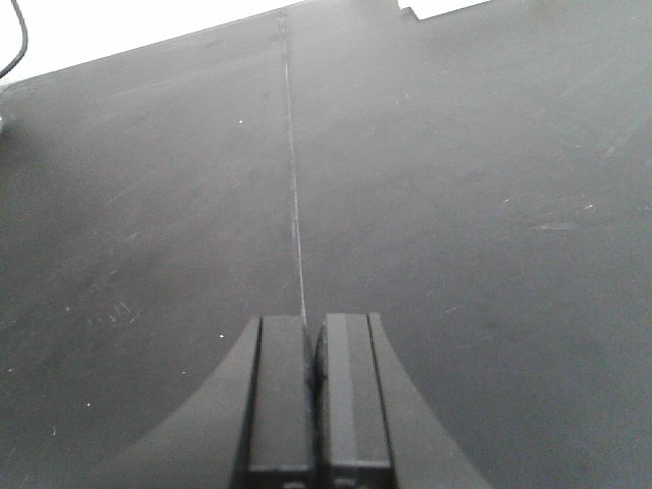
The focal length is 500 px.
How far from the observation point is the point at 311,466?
2.90 inches

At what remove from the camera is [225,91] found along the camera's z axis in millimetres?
560

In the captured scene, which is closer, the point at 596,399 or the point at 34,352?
the point at 596,399

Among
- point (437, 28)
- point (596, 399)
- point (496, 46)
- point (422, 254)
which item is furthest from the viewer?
point (437, 28)

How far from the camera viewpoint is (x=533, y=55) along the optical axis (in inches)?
17.32

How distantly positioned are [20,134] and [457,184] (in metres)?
0.539

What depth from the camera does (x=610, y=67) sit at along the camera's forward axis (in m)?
0.393

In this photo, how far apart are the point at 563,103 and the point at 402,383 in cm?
35.0

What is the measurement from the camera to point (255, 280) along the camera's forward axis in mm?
315

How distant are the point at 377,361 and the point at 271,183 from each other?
31.0 cm

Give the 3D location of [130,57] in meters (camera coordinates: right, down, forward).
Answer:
(-0.268, -0.241, 0.741)

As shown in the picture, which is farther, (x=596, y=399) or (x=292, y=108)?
(x=292, y=108)

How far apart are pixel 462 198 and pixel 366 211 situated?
0.063 meters

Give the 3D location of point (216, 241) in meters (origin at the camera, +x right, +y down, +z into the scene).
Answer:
(-0.070, 0.014, 0.358)

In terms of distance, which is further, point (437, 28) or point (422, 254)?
point (437, 28)

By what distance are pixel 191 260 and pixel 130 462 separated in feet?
0.951

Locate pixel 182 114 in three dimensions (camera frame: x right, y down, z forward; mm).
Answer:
(-141, -116, 541)

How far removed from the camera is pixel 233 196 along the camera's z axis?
397 millimetres

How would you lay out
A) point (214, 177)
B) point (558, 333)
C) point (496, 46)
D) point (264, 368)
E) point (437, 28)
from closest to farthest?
point (264, 368) < point (558, 333) < point (214, 177) < point (496, 46) < point (437, 28)

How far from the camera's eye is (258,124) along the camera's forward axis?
478mm

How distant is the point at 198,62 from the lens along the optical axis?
2.138 feet

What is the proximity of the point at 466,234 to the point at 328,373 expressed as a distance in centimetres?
22.6

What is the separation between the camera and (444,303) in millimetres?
266
